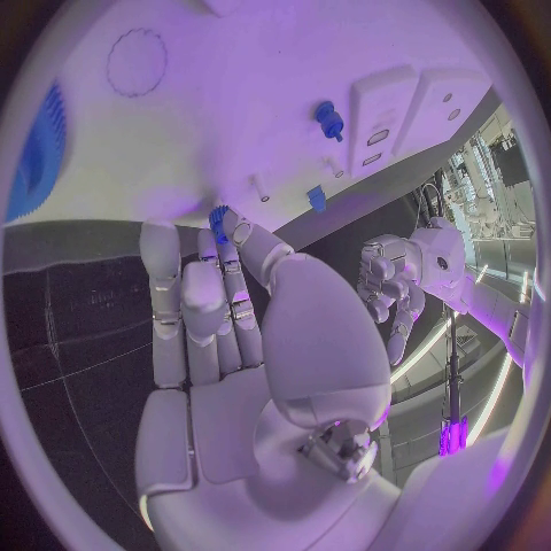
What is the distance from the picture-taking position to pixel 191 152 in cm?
7.3

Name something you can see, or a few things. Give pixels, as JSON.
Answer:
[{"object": "blue toothed disc", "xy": [41, 155]}]

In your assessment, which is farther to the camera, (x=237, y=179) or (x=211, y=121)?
(x=237, y=179)

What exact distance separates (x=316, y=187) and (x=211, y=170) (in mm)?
138

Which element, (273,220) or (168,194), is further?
(273,220)

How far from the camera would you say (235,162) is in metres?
0.10

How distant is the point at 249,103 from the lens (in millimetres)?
62

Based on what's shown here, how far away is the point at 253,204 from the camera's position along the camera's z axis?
0.17 m

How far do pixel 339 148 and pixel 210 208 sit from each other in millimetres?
133

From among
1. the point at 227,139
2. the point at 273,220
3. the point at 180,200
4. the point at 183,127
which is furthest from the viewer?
the point at 273,220

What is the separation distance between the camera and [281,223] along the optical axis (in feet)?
0.88

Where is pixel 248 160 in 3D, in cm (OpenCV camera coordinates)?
(-1.6, -6.9, 10.2)

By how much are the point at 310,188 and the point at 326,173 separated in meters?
0.03

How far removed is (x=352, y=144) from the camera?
11.1 cm

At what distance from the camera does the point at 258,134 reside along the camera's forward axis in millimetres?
84

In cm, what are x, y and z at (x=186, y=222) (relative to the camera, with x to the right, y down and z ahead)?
(-8.3, -4.2, 13.7)

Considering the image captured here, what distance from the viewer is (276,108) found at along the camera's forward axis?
0.07 meters

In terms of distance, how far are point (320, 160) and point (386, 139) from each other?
7.5 centimetres
